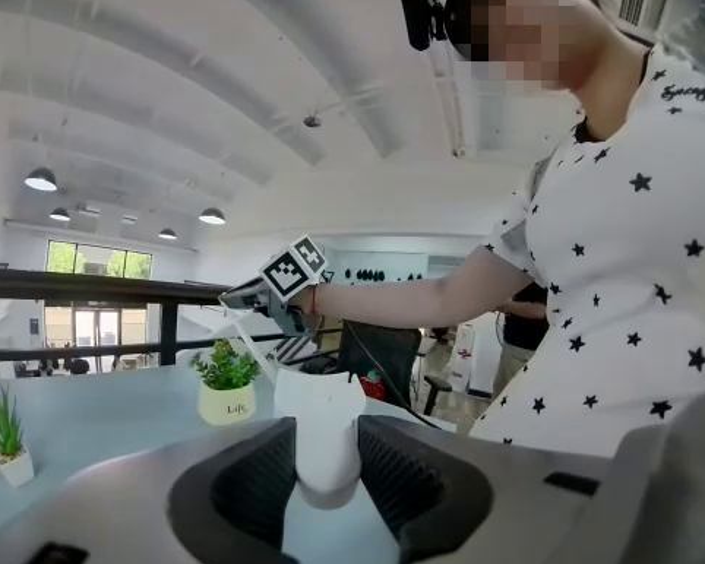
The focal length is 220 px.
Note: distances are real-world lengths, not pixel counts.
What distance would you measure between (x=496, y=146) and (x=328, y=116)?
248.3 centimetres

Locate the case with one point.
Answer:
(328, 437)

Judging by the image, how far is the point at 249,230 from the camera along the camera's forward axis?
4797 millimetres

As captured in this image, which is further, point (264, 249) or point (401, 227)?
point (264, 249)

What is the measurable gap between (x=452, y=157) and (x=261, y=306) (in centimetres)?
410.0

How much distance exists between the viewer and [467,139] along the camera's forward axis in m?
2.688

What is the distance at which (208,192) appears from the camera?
432.3 centimetres

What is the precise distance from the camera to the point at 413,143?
11.110 ft

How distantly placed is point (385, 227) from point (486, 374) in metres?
2.915

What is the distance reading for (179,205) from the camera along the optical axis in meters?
4.607

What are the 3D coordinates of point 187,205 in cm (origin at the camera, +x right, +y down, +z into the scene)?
(-413.7, -212.5, 473.3)

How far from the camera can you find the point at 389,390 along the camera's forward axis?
1.209 m

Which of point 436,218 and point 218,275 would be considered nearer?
point 436,218

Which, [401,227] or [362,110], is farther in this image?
[401,227]

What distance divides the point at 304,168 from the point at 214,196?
225.5 cm

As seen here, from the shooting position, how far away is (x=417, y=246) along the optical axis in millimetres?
4830

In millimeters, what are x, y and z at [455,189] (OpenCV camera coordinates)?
(1630, -1484, 3329)

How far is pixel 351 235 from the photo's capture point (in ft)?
13.344
